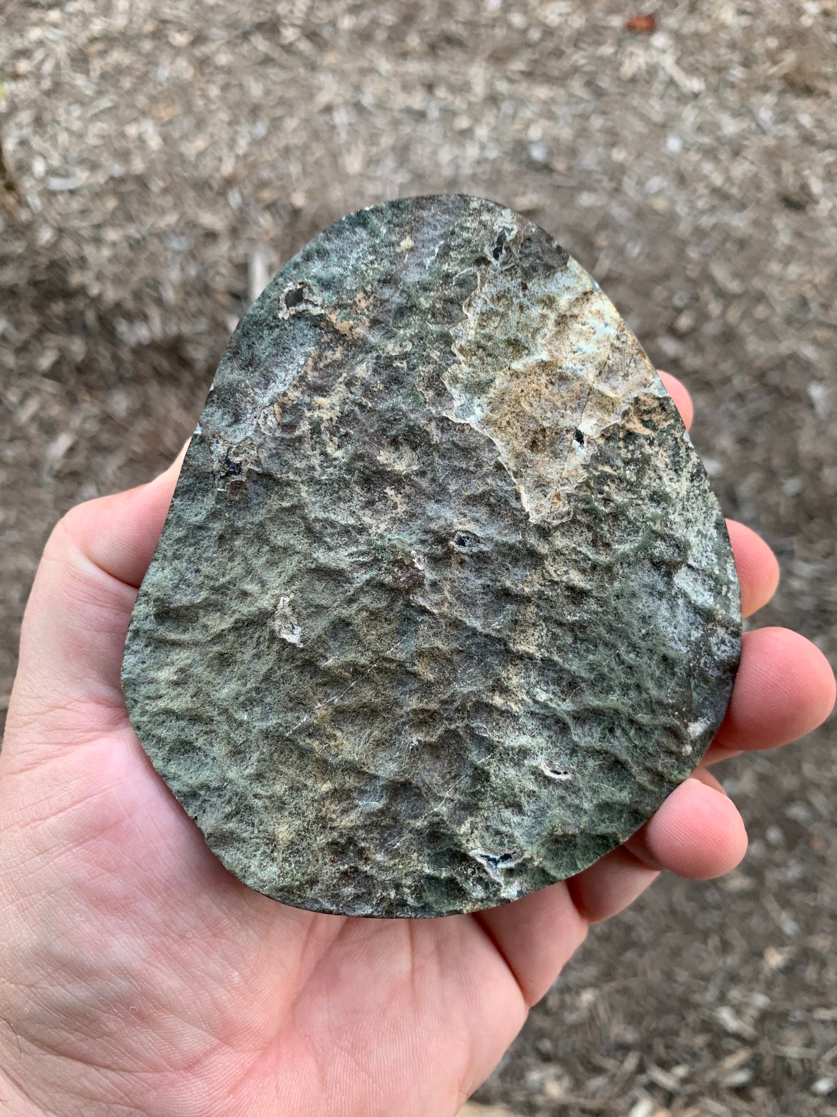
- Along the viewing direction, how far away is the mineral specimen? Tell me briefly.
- Around 24.3 centimeters.
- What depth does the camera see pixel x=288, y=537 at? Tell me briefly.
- It's about 24.3 centimeters away.
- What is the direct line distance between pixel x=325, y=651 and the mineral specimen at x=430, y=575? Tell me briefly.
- Around 2.2 centimeters, point to point.
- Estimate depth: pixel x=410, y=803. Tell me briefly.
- Approximately 24.5 centimeters.
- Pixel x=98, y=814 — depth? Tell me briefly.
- I'd estimate 24.6 centimeters.
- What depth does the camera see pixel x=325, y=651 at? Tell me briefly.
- The depth is 24.3 centimeters.
